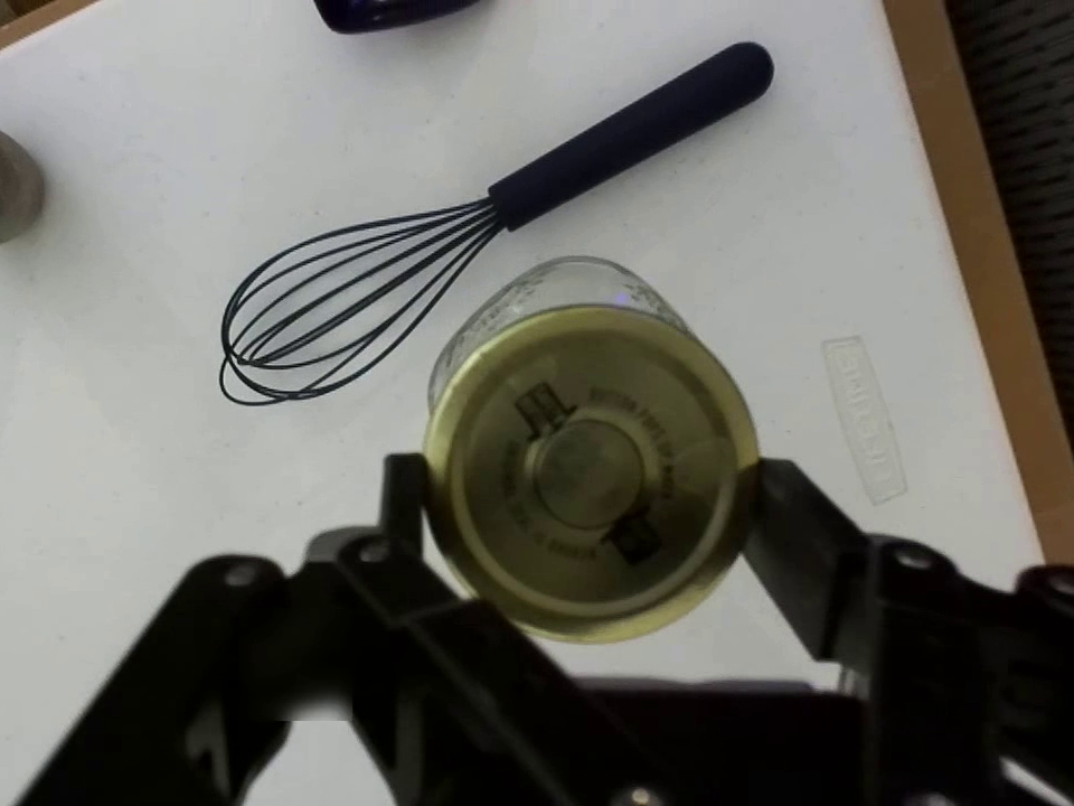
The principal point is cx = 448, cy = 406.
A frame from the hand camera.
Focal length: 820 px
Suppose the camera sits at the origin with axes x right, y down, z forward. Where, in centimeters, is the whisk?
(-2.9, -6.5, 38.2)
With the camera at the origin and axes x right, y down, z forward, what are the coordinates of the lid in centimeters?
(2.9, 0.7, 16.0)
